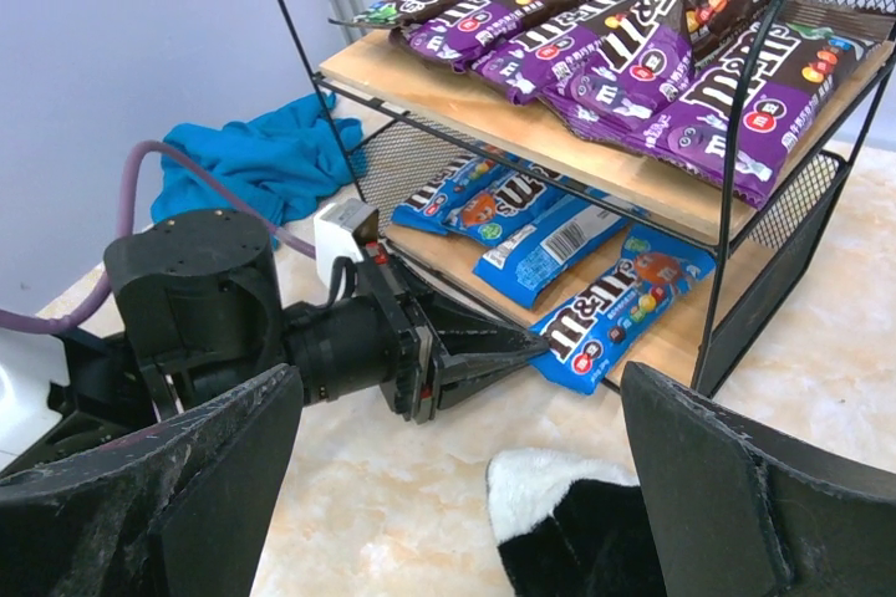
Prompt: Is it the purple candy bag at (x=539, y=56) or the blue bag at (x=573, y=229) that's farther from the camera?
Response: The blue bag.

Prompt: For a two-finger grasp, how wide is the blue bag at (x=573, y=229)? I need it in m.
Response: Roughly 0.043 metres.

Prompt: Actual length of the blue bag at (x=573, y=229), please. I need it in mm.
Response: Roughly 96 millimetres.

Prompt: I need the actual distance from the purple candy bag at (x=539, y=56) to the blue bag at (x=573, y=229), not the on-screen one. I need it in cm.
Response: Roughly 14.6 centimetres.

